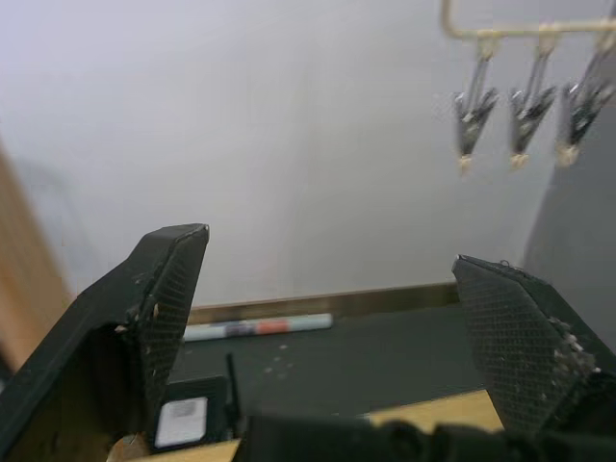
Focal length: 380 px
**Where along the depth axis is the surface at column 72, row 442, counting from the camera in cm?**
6.2

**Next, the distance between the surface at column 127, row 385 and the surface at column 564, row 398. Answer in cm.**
7.5

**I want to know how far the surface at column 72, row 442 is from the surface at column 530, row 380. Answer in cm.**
8.2

